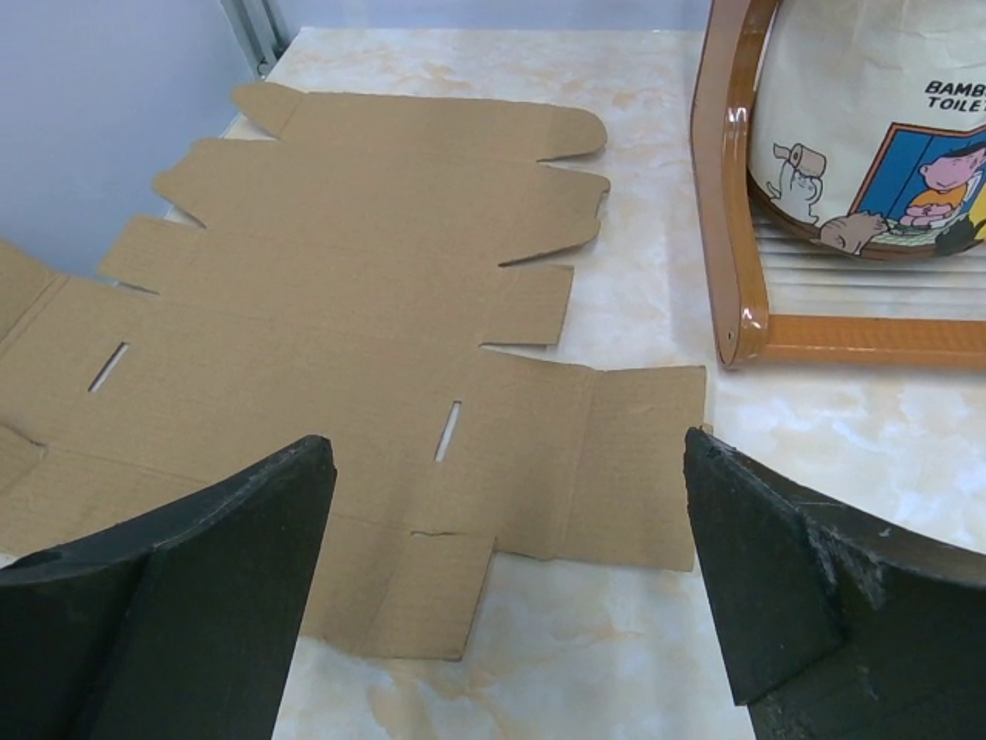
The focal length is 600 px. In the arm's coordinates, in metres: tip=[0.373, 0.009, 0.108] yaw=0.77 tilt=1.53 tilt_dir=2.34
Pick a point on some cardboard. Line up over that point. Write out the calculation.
Cardboard: pixel (341, 293)
Where the gripper would land: (522, 575)
Gap right in the picture ≈ -0.090 m
Gap up in the picture ≈ 0.143 m
Picture right, in the arm's axes = (cos(yaw), sin(yaw)) = (cos(0.77), sin(0.77)) = (0.718, 0.696)
Picture up, in the arm's axes = (-sin(yaw), cos(yaw)) = (-0.696, 0.718)
Move = gap right · picture right + gap up · picture up = -0.090 · (0.718, 0.696) + 0.143 · (-0.696, 0.718) = (-0.164, 0.040) m
Target = tip + move = (0.373, 0.009) + (-0.164, 0.040) = (0.209, 0.049) m
Distance to move = √((-0.164)² + 0.040²) = 0.169 m
Lined up before the move (within 0.02 m)? 0.169 ≥ 0.02, so no
